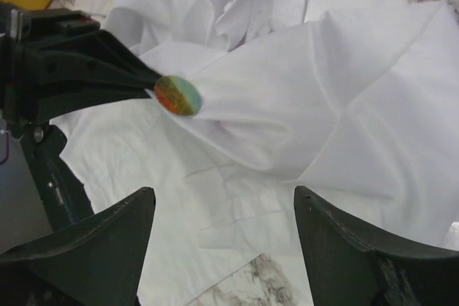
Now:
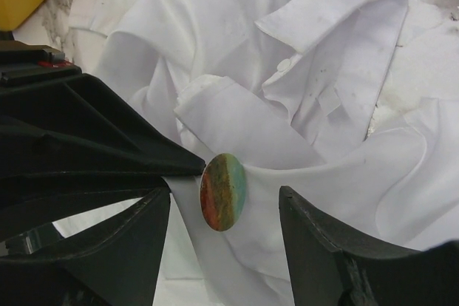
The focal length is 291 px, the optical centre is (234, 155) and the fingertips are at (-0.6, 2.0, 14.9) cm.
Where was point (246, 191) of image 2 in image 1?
[197, 92]
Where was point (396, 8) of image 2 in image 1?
out of view
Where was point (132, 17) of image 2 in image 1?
out of view
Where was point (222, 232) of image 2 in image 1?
[183, 116]
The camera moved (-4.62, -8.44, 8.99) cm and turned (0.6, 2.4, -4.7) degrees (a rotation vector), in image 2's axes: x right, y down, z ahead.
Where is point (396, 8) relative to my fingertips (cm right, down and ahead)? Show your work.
Match in image 1: out of view, so can't triangulate
Estimated depth ≈ 22.5 cm
Right of the camera ≈ 12.7 cm
Down from the camera ≈ -11.5 cm
From the fingertips = (right, down, depth) − fingertips = (12.7, -11.5, 22.5) − (-0.6, 2.0, 14.9) = (13.3, -13.5, 7.6) cm
If I closed now, would that point be between the fingertips? no
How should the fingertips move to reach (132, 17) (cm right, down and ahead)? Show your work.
Match in image 1: out of view, so can't triangulate
Estimated depth ≈ 20.7 cm
Right of the camera = (x − centre x) × depth ÷ focal length = (132 − 234) × 20.7 ÷ 291 = -7.3 cm
Down from the camera = (y − centre y) × depth ÷ focal length = (17 − 155) × 20.7 ÷ 291 = -9.8 cm
From the fingertips = (right, down, depth) − fingertips = (-7.3, -9.8, 20.7) − (-0.6, 2.0, 14.9) = (-6.7, -11.8, 5.8) cm
If I closed now, would that point be between the fingertips? no
